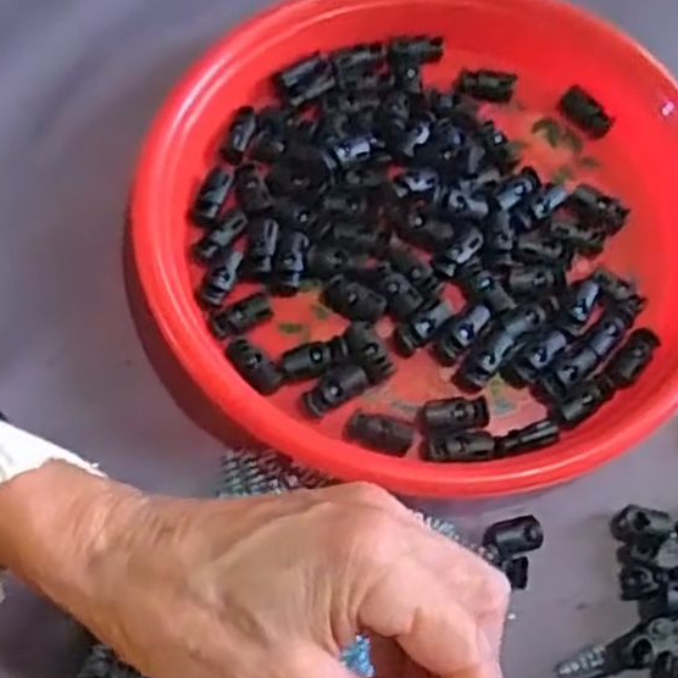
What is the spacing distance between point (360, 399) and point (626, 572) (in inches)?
5.15

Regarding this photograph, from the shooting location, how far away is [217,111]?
1.432ft

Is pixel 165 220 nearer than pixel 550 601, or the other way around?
pixel 550 601

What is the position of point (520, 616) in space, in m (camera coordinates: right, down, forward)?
(0.073, 0.112, 0.347)

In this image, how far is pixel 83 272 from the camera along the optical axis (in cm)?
43.8

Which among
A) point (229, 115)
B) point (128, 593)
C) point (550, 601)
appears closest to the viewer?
point (128, 593)

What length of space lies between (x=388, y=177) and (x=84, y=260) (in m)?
0.150

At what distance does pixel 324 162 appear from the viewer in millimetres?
424

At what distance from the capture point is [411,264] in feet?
1.325

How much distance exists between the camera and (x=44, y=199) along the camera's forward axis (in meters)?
0.451

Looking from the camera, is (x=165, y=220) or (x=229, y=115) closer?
(x=165, y=220)

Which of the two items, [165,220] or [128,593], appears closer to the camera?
[128,593]

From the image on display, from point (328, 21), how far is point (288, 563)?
0.315m

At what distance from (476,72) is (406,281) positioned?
0.124 m

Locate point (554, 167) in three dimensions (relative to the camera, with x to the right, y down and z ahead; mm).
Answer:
(102, -79, 438)

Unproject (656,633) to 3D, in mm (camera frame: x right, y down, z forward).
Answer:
(125, 116, 339)

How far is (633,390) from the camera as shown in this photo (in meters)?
0.379

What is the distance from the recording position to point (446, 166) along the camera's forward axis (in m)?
0.423

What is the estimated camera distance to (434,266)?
404 millimetres

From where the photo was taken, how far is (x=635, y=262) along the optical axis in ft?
1.350

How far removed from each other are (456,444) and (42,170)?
246mm

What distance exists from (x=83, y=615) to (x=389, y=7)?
0.339m

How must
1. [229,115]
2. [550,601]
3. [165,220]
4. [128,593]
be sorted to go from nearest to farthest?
[128,593] → [550,601] → [165,220] → [229,115]
